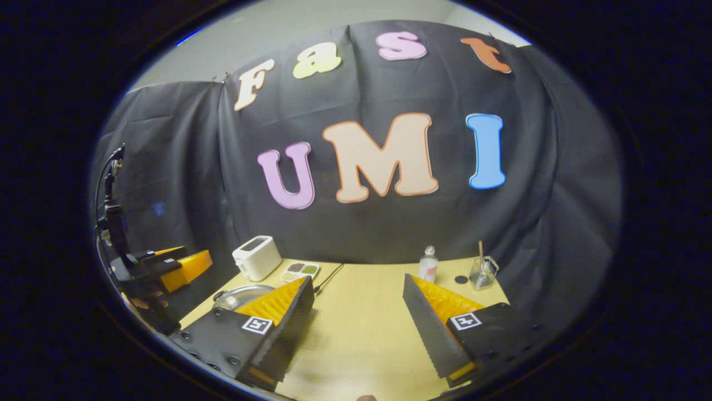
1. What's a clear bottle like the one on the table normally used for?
Holding liquids
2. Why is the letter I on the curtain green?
The letter I is actually blue, not green.
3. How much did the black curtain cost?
Can't tell from the photo.
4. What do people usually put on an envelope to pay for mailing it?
A postage stamp
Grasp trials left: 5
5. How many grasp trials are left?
5 trials
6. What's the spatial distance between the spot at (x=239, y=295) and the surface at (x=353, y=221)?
Best guess: 56.0 cm.
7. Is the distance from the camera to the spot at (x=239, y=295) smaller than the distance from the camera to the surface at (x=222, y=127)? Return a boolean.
true
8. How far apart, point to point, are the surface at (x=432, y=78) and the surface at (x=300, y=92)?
About 50.7 cm, straight-line.
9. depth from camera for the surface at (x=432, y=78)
Its depth is about 44.4 cm.
